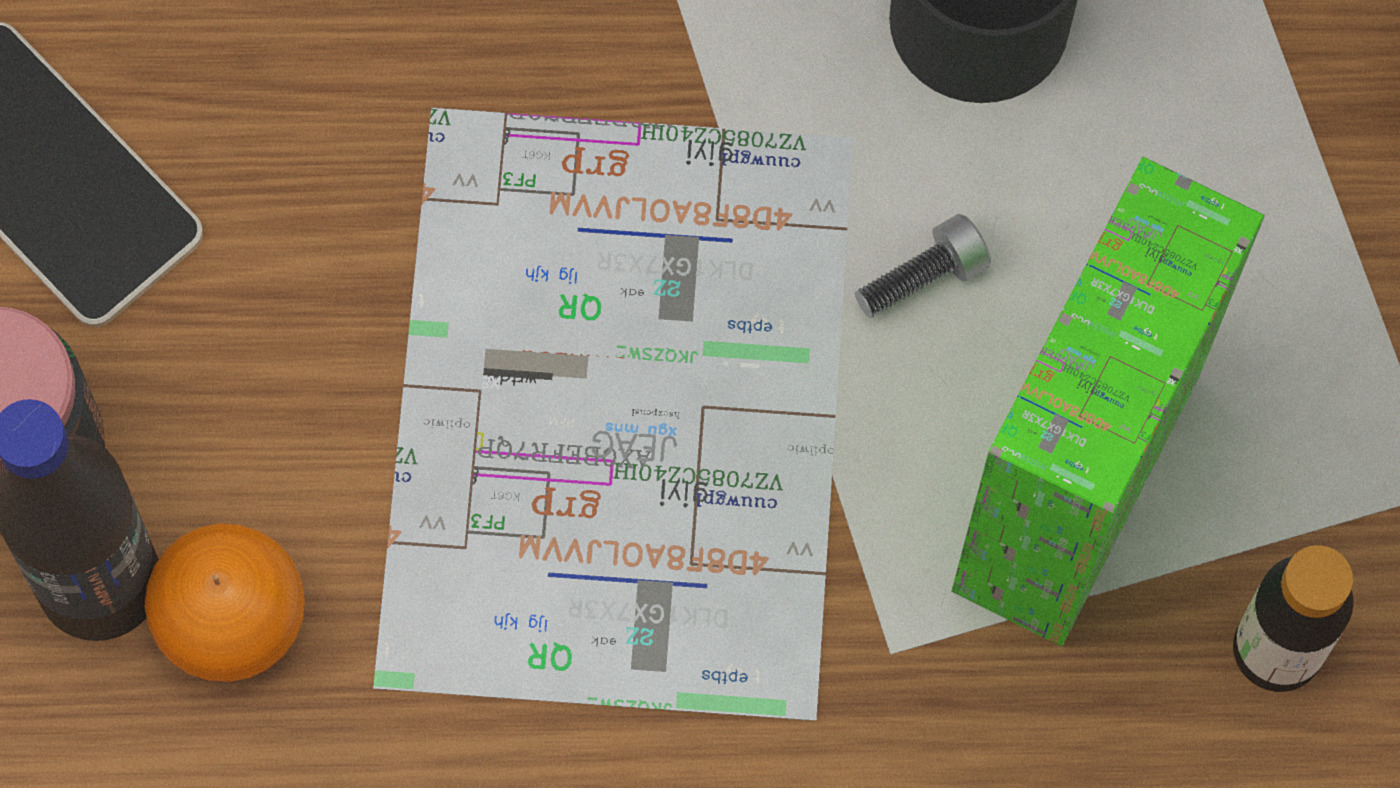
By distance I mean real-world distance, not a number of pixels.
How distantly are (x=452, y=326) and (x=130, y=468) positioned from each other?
0.170 m

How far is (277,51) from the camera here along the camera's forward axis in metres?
2.003

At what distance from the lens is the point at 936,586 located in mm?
1918

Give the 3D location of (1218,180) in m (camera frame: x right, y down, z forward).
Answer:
(0.256, -0.106, 1.985)

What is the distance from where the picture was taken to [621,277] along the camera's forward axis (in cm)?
196.5

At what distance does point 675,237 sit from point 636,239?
19mm

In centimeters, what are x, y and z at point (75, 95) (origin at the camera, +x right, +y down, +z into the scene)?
(-30.9, -14.8, 198.5)

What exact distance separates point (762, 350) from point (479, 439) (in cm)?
14.4

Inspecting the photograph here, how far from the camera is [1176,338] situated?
1.721m

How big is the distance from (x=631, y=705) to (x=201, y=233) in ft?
1.039

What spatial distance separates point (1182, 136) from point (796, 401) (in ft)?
0.780

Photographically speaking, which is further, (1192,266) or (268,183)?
(268,183)

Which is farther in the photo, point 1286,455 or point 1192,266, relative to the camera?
point 1286,455

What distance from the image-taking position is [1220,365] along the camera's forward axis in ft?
6.413

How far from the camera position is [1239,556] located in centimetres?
192.6

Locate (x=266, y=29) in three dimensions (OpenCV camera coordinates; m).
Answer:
(-0.217, -0.182, 2.006)

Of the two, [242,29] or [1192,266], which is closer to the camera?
[1192,266]

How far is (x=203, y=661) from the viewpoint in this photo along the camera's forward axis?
72.93 inches

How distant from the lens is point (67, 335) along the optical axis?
6.412 feet

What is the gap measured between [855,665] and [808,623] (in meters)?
0.030

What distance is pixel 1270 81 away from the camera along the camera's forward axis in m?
2.002
